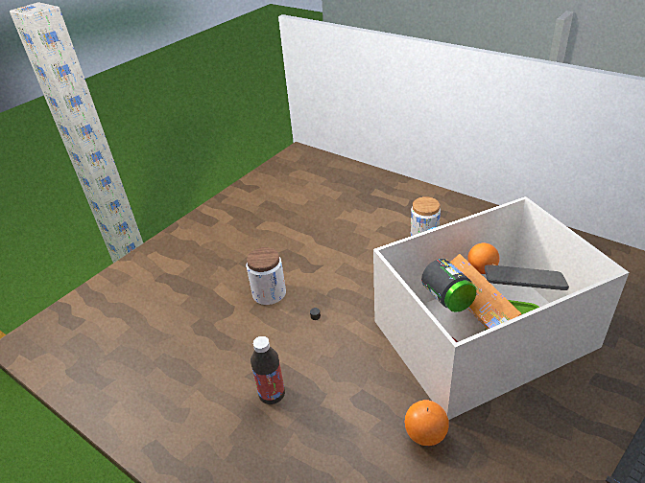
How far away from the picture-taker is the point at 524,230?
1.29 metres

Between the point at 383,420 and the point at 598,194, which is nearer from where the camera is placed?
the point at 383,420

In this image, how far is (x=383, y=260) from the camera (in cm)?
112.5

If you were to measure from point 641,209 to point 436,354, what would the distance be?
29.22 inches

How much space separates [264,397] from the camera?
3.683 ft

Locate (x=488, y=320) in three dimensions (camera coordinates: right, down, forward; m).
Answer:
(0.327, 0.156, 1.071)

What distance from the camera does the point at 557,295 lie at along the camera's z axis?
4.118ft

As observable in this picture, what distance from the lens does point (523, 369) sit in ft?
3.56

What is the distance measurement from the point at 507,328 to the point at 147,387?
756mm

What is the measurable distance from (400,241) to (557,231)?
349 millimetres

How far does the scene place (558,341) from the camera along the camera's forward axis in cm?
108.1

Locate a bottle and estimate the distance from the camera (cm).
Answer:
(267, 372), 107.1 cm

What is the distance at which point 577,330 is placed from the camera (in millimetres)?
1087

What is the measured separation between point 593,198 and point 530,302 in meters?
0.36

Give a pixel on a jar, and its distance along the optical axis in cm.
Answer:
(448, 285), 107.0 cm

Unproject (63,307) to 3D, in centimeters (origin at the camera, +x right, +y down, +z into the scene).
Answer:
(-65.0, 16.6, 141.2)

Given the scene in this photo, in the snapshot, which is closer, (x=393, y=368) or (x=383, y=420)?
(x=383, y=420)

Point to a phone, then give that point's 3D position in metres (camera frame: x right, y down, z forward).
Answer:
[526, 277], at (0.421, 0.074, 1.118)

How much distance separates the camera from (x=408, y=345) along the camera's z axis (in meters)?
1.14
